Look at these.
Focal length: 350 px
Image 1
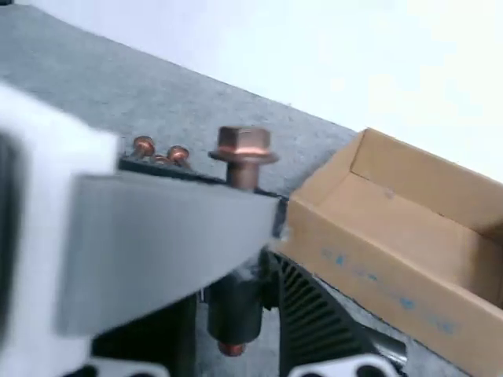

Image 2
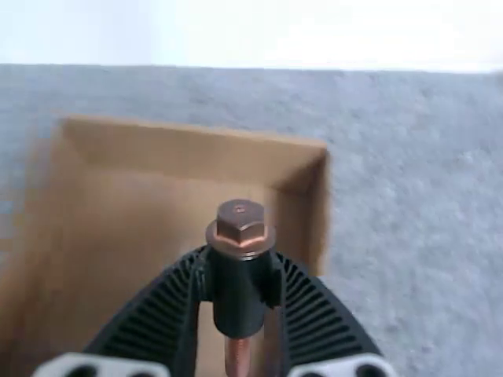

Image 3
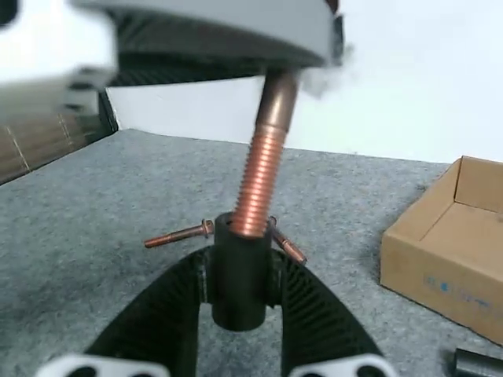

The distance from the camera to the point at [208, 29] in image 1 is 46.4cm.
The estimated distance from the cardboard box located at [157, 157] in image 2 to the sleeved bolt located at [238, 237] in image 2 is 14.6cm.
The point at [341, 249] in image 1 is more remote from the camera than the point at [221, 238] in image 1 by 16.0cm.
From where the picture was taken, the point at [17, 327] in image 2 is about 18.8cm away.
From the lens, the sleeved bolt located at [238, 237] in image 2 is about 10.8cm away.
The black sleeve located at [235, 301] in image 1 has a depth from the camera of 11.2cm.
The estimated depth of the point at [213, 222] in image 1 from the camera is 6.7cm.
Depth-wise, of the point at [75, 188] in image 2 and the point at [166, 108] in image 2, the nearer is the point at [75, 188] in image 2.
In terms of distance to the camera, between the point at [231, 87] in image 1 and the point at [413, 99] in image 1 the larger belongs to the point at [231, 87] in image 1.
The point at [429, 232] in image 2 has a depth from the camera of 22.9cm.
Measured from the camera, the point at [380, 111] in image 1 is 42.3cm away.
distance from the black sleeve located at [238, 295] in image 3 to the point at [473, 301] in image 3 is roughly 18.4cm
